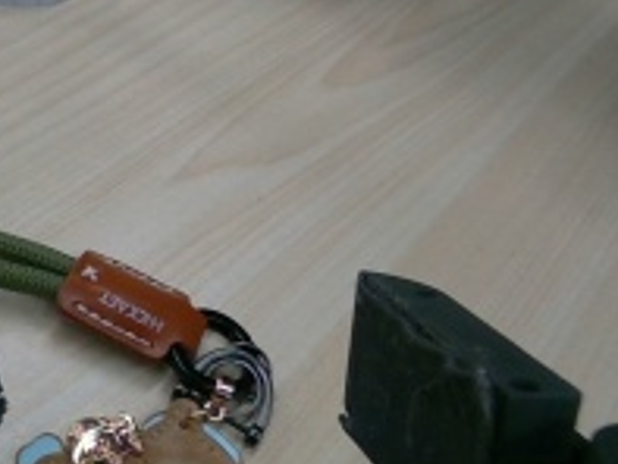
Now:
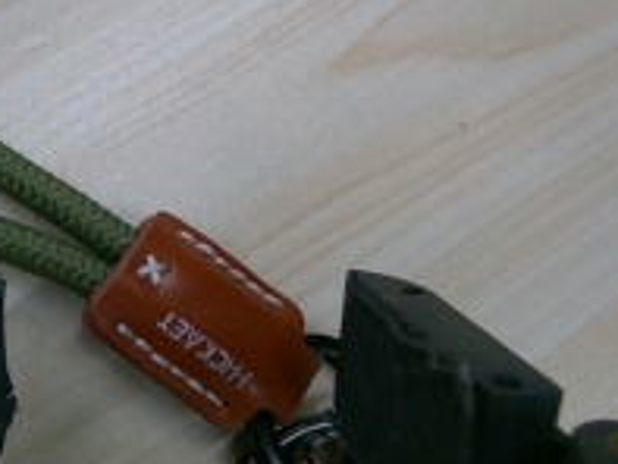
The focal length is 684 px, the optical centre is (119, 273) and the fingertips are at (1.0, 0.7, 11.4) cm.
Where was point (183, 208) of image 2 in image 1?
[103, 258]
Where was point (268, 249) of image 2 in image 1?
[160, 274]
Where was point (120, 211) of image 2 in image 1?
[66, 253]
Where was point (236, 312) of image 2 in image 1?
[146, 291]
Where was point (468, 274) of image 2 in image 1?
[286, 273]
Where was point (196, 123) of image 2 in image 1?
[101, 214]
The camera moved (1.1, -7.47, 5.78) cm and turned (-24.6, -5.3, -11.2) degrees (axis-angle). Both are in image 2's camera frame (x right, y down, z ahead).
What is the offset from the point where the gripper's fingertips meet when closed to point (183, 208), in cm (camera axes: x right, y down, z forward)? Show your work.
In image 1: (103, 258)
Lens distortion: small
Without the rotation = (103, 258) rotated by (24.6, 5.3, 11.2) degrees = (204, -54)
Parallax in y = -54 − 208 = -262 px
Pixels from centre = -54 − 273 = -327 px
Depth = (focal length × move down − pixels from centre × move ahead) / parallax = (684 × (-7.47) − (-327) × 5.78) / (-262) = (-5109.48 − (-1890.06)) / (-262) = -3219.42 / (-262) = 12.3 cm
Right of the camera = (x − centre x) × depth / focal length = (183 − 119) × 12.3 / 684 = 1.2 cm
Down from the camera = (y − centre y) × depth / focal length = (208 − 273) × 12.3 / 684 = -1.2 cm
Offset = (right, down, depth) − fingertips = (1.2, -1.2, 12.3) − (1.0, 0.7, 11.4) = (0.2, -1.9, 0.9) cm
Between the fingers? maybe
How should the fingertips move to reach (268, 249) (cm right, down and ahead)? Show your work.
In image 1: (160, 274)
Lens distortion: small
Without the rotation = (160, 274) rotated by (24.6, 5.3, 11.2) degrees = (262, -23)
Parallax in y = -23 − 249 = -272 px
Pixels from centre = -23 − 273 = -296 px
Depth = (focal length × move down − pixels from centre × move ahead) / parallax = (684 × (-7.47) − (-296) × 5.78) / (-272) = (-5109.48 − (-1710.88)) / (-272) = -3398.6 / (-272) = 12.5 cm
Right of the camera = (x − centre x) × depth / focal length = (268 − 119) × 12.5 / 684 = 2.7 cm
Down from the camera = (y − centre y) × depth / focal length = (249 − 273) × 12.5 / 684 = -0.4 cm
Offset = (right, down, depth) − fingertips = (2.7, -0.4, 12.5) − (1.0, 0.7, 11.4) = (1.7, -1.1, 1.1) cm
Between the fingers? maybe
